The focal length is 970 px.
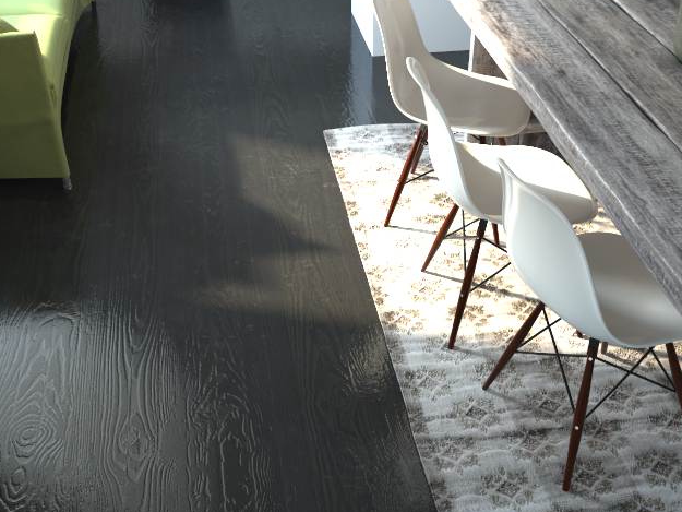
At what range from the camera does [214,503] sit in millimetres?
2357

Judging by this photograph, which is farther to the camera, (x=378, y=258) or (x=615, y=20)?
(x=378, y=258)

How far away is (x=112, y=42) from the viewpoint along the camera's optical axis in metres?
4.76

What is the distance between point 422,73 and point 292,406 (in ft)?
3.18

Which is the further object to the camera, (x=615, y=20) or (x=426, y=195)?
(x=426, y=195)

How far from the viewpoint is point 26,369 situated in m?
2.76

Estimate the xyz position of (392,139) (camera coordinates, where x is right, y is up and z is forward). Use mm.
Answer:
(206, 470, 3872)

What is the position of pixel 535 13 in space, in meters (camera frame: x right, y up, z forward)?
(0.59, 0.73, 2.89)

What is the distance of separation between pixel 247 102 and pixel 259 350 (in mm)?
1669

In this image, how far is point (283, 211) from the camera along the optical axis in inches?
136

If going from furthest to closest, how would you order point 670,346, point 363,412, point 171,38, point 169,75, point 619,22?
point 171,38
point 169,75
point 619,22
point 363,412
point 670,346

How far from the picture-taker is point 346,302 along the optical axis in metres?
3.00

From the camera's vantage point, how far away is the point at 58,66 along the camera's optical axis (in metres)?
3.56

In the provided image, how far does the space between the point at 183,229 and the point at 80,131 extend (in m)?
0.91

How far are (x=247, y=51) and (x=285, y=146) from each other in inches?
39.5

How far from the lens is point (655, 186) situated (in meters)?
2.04

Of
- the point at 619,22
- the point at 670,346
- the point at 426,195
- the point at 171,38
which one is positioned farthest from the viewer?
the point at 171,38

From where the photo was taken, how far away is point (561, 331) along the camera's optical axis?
2.88m

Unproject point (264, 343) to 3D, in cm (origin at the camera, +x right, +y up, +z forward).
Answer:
(-22, -25, 285)

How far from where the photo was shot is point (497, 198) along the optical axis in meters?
2.74

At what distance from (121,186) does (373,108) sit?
116cm

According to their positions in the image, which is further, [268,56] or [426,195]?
[268,56]

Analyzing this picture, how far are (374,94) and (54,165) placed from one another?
1.45m
